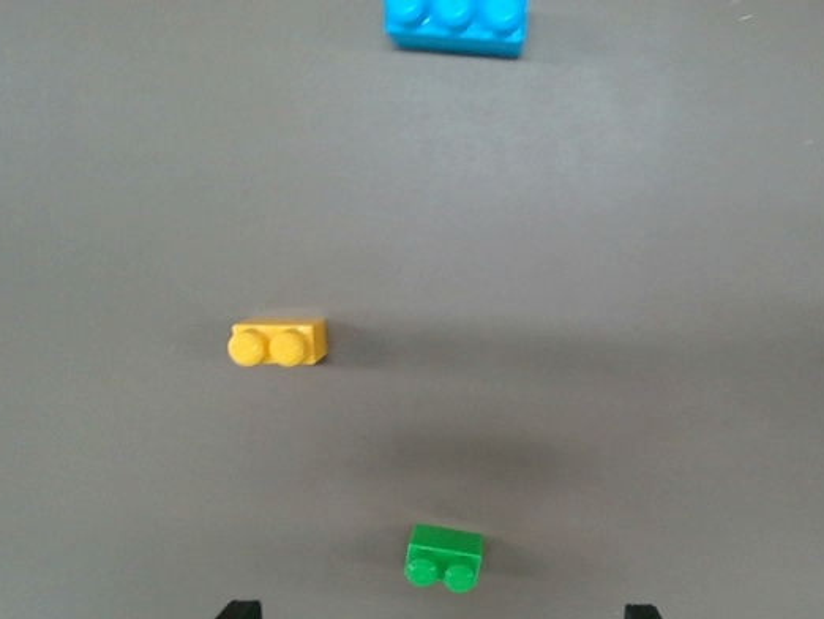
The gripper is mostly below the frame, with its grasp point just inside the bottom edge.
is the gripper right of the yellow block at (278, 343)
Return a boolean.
true
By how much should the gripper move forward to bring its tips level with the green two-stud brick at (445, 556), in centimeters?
34.7 centimeters
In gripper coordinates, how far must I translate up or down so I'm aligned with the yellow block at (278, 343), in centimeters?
up: 6.8 centimeters
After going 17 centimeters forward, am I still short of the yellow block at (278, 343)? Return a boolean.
true
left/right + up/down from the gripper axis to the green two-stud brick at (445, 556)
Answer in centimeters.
left: 2.3 centimeters; down: 11.4 centimeters
